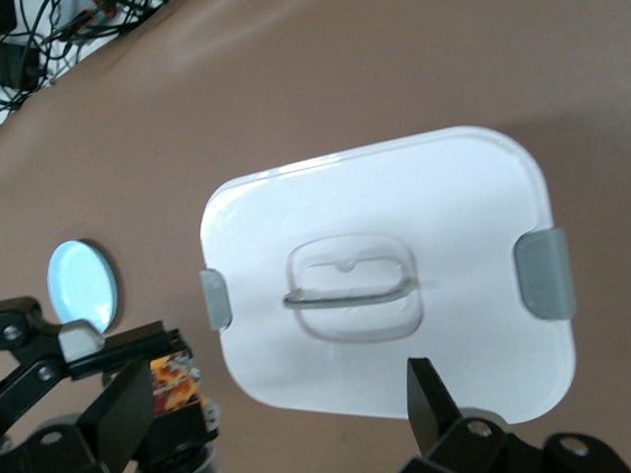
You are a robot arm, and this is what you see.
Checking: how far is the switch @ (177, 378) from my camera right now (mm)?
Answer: Approximately 243mm.
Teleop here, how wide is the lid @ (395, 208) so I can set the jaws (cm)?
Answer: Best guess: 21cm.
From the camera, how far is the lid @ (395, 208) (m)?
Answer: Roughly 0.36m.
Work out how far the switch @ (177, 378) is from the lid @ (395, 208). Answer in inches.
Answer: Roughly 8in.
